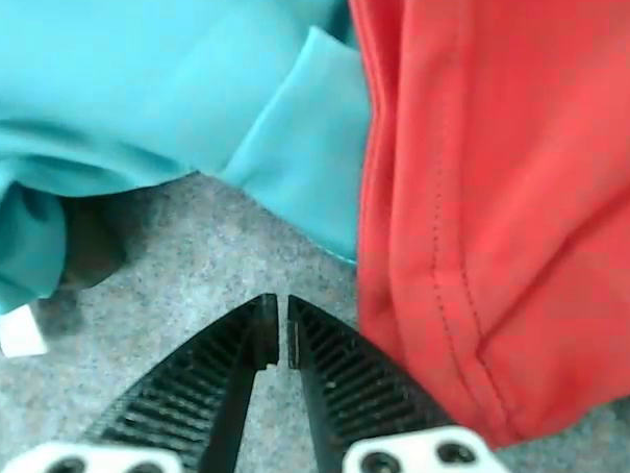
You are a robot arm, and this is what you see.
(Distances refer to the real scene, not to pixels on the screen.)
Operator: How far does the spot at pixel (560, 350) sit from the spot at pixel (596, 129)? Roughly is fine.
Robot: 5 cm
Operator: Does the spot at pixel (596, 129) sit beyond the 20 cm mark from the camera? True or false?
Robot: false
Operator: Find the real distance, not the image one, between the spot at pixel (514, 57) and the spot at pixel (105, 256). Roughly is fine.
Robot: 11 cm
